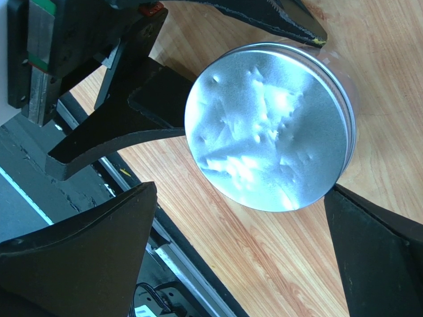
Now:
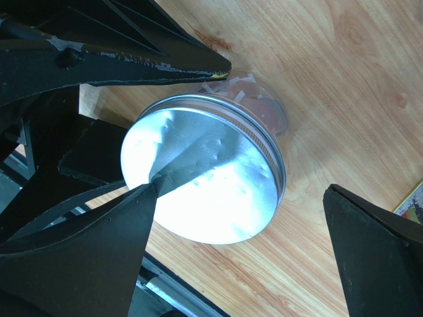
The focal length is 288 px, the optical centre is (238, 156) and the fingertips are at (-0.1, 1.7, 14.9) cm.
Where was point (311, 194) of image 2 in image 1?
[359, 183]
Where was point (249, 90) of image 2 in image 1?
[333, 63]
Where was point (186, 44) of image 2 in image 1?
[294, 4]
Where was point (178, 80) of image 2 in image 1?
[287, 33]
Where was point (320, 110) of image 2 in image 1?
[395, 98]
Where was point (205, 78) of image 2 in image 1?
[307, 40]
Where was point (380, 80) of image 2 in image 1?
out of view
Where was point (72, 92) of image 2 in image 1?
[158, 30]
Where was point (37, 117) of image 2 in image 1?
[131, 42]
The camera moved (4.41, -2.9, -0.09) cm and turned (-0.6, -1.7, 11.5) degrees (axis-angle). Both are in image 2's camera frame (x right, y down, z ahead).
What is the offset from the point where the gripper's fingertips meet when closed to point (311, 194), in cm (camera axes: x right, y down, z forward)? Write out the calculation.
Match in image 1: (359, 183)
Lens distortion: small
Corrected for the turn = (359, 183) rotated by (0.6, 1.7, -11.5) degrees = (372, 154)
Shift in x = 372 - 311 = 61 px
Pixels from centre = 372 - 238 = 134 px
Depth = (focal length * move right - pixels from centre * move ahead) / shift = (288 * 4.41 - 134 * (-0.09)) / 61 = (1270.08 - (-12.06)) / 61 = 1282.14 / 61 = 21.0 cm
Right of the camera = (x - centre x) * depth / focal length = (311 - 238) * 21.0 / 288 = 5.3 cm
Down from the camera = (y - centre y) * depth / focal length = (194 - 156) * 21.0 / 288 = 2.8 cm
From the fingertips = (right, down, depth) - fingertips = (5.3, 2.8, 21.0) - (-0.1, 1.7, 14.9) = (5.4, 1.1, 6.1) cm
Between the fingers? no
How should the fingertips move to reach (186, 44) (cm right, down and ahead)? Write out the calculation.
Match in image 1: (294, 4)
Lens distortion: small
Corrected for the turn = (294, 4) rotated by (0.6, 1.7, -11.5) degrees = (271, -10)
Shift in x = 271 - 186 = 85 px
Pixels from centre = 271 - 238 = 33 px
Depth = (focal length * move right - pixels from centre * move ahead) / shift = (288 * 4.41 - 33 * (-0.09)) / 85 = (1270.08 - (-2.97)) / 85 = 1273.05 / 85 = 15.0 cm
Right of the camera = (x - centre x) * depth / focal length = (186 - 238) * 15.0 / 288 = -2.7 cm
Down from the camera = (y - centre y) * depth / focal length = (44 - 156) * 15.0 / 288 = -5.8 cm
From the fingertips = (right, down, depth) - fingertips = (-2.7, -5.8, 15.0) - (-0.1, 1.7, 14.9) = (-2.6, -7.5, 0.1) cm
Between the fingers? no
